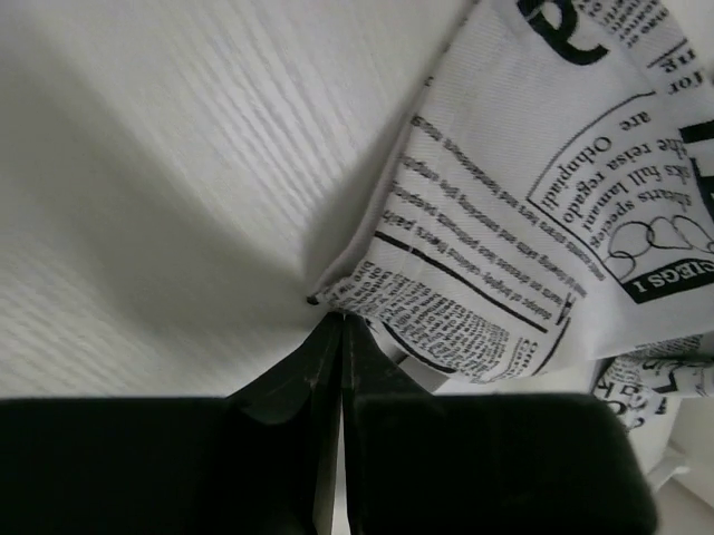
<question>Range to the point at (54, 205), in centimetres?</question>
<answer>That's 8.9 cm.</answer>
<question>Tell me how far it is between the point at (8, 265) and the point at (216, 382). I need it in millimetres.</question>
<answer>Just about 63 mm.</answer>
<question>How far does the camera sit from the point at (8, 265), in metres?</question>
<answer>Looks like 0.090 m.</answer>
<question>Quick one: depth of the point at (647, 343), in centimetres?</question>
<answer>About 20.6 cm.</answer>
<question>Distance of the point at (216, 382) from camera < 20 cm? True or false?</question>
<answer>true</answer>
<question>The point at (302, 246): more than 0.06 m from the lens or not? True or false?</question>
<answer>true</answer>
